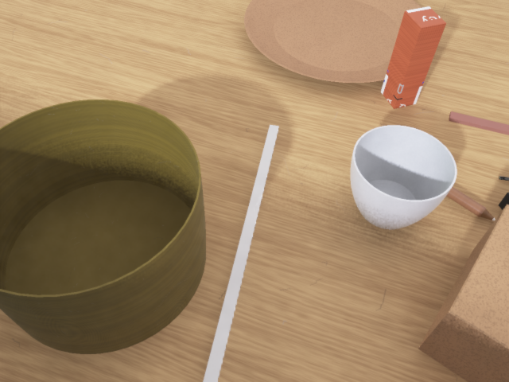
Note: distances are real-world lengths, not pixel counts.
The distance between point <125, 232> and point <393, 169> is 206 mm.
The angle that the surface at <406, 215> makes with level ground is 81°.
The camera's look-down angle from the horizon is 52°.
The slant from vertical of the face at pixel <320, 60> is 90°.
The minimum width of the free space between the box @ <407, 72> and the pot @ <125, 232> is 205 mm.
